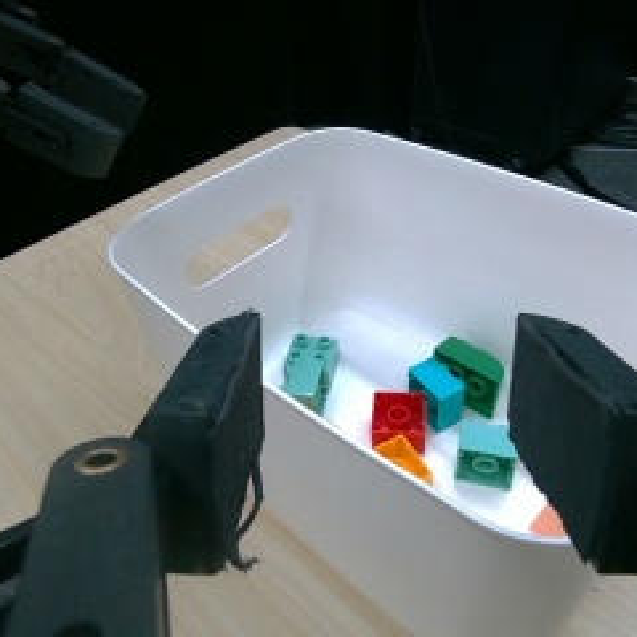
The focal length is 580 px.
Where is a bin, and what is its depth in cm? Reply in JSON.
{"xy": [402, 532], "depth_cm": 20.0}
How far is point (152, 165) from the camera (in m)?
1.154
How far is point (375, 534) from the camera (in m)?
0.219
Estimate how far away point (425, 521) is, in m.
0.182
